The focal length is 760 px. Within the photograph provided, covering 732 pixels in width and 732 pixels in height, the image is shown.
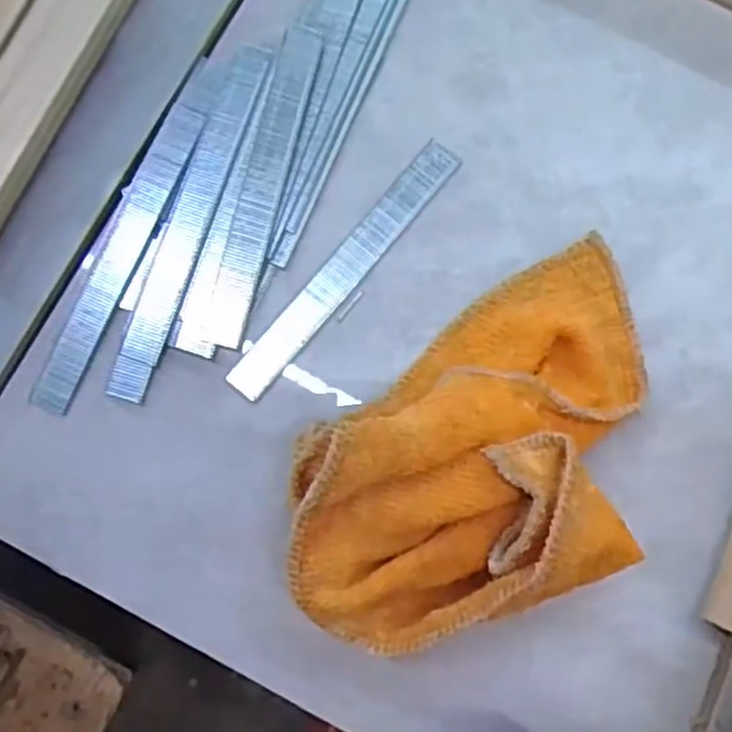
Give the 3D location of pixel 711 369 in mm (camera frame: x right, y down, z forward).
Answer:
(125, 1, 273)

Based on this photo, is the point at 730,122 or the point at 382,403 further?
the point at 730,122

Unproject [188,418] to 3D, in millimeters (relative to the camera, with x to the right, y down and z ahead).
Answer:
(-62, 18, 264)

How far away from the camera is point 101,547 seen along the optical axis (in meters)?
0.260

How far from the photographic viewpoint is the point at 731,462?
0.271 metres

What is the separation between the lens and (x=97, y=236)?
26.5cm

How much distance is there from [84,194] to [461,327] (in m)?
0.142

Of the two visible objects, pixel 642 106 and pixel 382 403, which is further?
pixel 642 106

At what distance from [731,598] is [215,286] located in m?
0.198

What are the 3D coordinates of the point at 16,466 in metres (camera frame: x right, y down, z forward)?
(-0.120, 0.034, 0.258)

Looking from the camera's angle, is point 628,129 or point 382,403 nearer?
point 382,403

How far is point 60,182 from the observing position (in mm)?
266

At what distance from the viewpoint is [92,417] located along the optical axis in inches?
10.38

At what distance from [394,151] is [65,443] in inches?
6.15

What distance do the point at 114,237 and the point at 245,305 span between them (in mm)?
52

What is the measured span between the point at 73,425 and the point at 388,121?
0.514 ft

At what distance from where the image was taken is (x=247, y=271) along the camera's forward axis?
0.265 m

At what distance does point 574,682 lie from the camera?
0.261 m

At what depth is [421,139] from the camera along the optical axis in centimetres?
27.8

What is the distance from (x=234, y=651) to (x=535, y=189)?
0.196m

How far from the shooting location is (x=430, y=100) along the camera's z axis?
281mm
